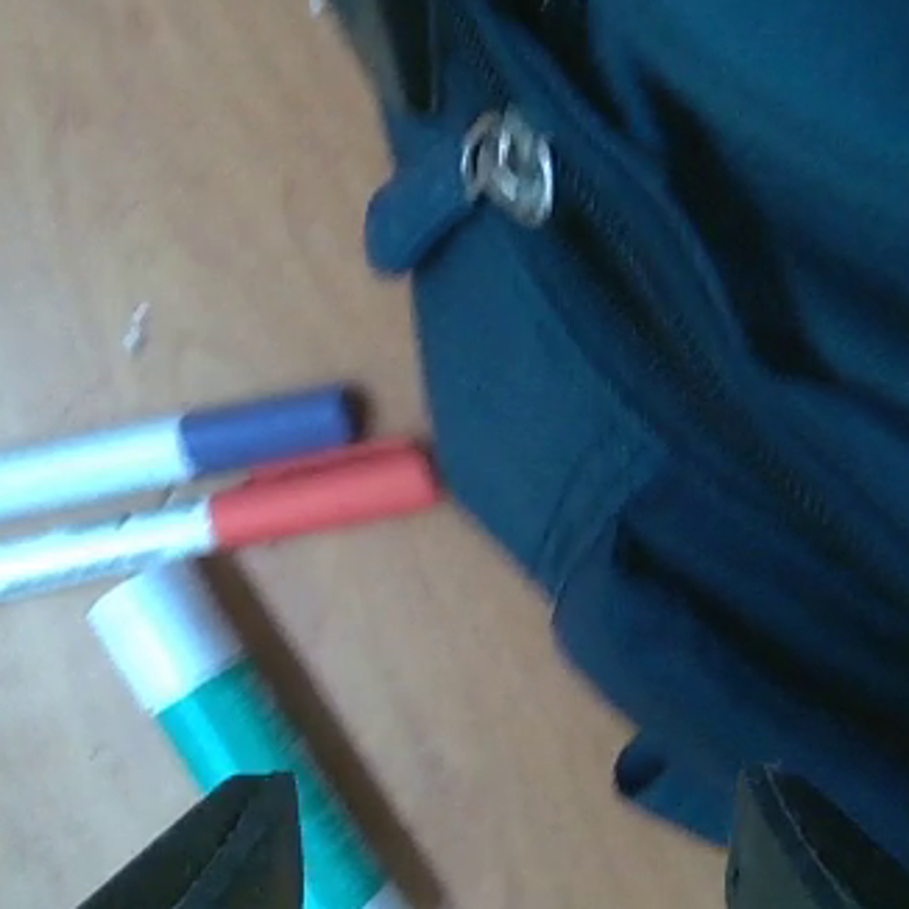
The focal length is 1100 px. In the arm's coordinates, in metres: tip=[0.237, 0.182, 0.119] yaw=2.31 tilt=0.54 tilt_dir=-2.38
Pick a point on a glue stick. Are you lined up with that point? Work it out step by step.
Glue stick: at (235, 754)
Going straight down, the gripper lands at: (523, 678)
Gap right in the picture ≈ -0.049 m
Gap up in the picture ≈ -0.011 m
Picture right, in the arm's axes = (cos(yaw), sin(yaw)) = (cos(2.31), sin(2.31)) = (-0.674, 0.739)
Picture up, in the arm's axes = (-sin(yaw), cos(yaw)) = (-0.739, -0.674)
Move = gap right × picture right + gap up × picture up = -0.049 × (-0.674, 0.739) + (-0.011) × (-0.739, -0.674) = (0.041, -0.029) m
Target = tip + move = (0.237, 0.182) + (0.041, -0.029) = (0.278, 0.153) m
Length of the move = √(0.041² + (-0.029)²) = 0.050 m
Lined up (within 0.02 m)? 0.050 ≥ 0.02, so no
